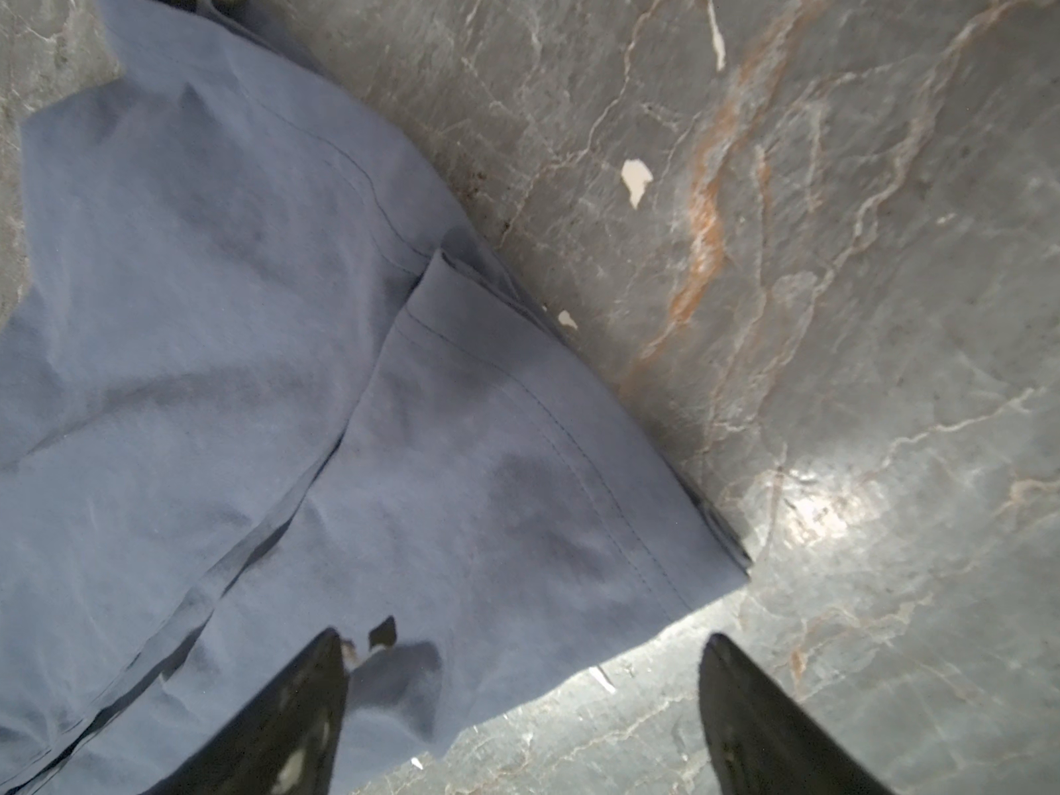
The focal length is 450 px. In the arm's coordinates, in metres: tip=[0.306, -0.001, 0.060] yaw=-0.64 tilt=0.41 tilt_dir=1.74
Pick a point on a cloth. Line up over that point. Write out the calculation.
Cloth: at (275, 426)
Spot straight below the gripper: (571, 538)
Gap right in the image ~ -0.101 m
Gap up in the image ~ 0.030 m
Image right, in the arm's axes = (cos(yaw), sin(yaw)) = (cos(-0.64), sin(-0.64)) = (0.802, -0.597)
Image up, in the arm's axes = (-sin(yaw), cos(yaw)) = (0.597, 0.802)
Move = gap right * image right + gap up * image up = -0.101 * (0.802, -0.597) + 0.030 * (0.597, 0.802) = (-0.063, 0.084) m
Goal = tip + move = (0.306, -0.001) + (-0.063, 0.084) = (0.243, 0.083) m
Distance to move = sqrt((-0.063)**2 + 0.084**2) = 0.105 m
Lined up already (within 0.02 m)? 0.105 >= 0.02, so no
